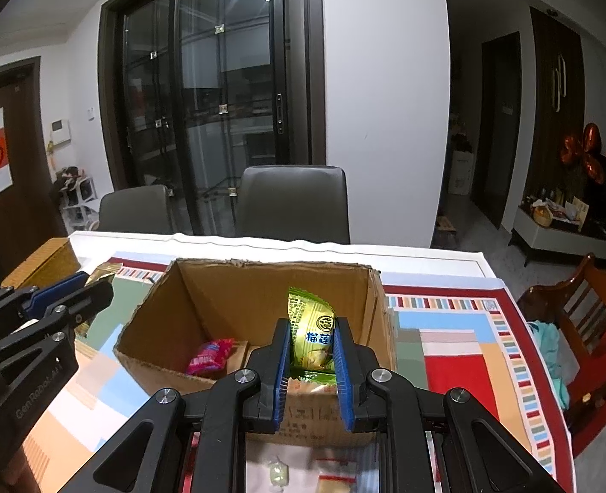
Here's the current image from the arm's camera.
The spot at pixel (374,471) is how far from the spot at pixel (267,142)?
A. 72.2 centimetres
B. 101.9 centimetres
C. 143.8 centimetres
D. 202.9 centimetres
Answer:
C.
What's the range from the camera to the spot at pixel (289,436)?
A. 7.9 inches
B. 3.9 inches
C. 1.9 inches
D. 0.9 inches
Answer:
A.
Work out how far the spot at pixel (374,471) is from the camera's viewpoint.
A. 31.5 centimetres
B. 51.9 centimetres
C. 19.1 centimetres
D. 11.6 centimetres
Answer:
C.
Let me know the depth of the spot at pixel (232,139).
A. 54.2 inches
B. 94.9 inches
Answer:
A.
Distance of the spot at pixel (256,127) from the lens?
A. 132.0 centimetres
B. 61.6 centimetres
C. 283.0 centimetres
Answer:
A.
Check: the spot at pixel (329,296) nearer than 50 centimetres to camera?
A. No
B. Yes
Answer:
B.
